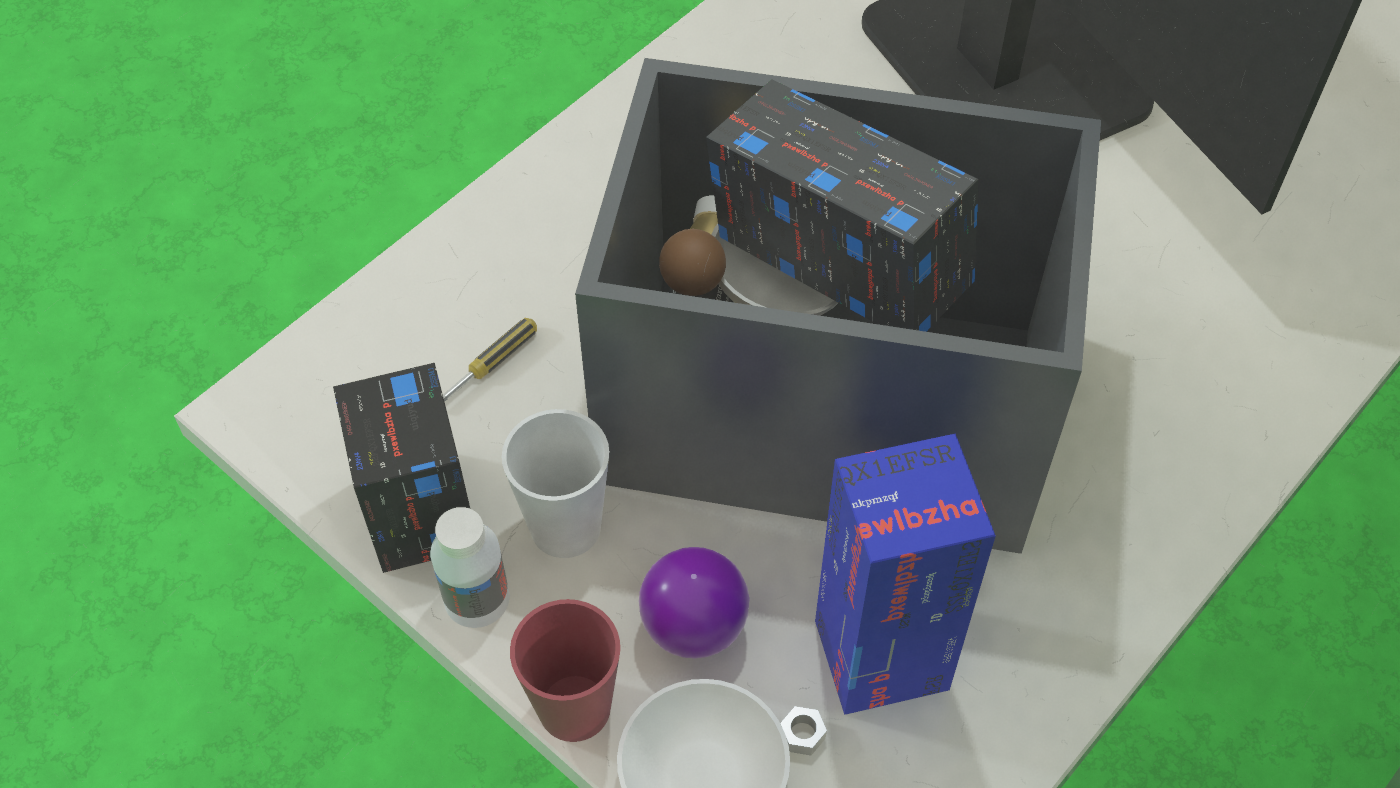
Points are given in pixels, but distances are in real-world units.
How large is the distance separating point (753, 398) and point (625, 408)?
91mm

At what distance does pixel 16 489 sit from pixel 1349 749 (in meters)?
1.594

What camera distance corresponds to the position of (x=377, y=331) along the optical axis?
4.085ft

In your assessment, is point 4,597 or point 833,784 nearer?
point 833,784

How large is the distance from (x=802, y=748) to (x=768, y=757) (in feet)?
0.077

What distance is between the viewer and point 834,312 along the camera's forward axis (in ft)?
4.102

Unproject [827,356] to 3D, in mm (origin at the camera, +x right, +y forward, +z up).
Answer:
(76, 992, 22)

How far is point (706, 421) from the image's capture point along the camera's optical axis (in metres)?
1.076

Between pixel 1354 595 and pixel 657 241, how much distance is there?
1141 mm

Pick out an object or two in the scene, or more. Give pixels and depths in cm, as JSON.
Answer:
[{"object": "cup", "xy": [567, 665], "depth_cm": 107.3}]

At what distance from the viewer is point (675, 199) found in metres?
1.194

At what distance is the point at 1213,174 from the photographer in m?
1.330

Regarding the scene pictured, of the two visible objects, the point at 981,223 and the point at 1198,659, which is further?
the point at 1198,659

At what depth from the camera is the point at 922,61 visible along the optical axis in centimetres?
138.8

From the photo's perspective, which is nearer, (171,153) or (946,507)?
(946,507)

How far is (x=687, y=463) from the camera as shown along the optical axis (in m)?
1.124

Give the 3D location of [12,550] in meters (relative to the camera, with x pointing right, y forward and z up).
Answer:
(-0.822, 1.983, -0.187)

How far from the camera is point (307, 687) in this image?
1883mm
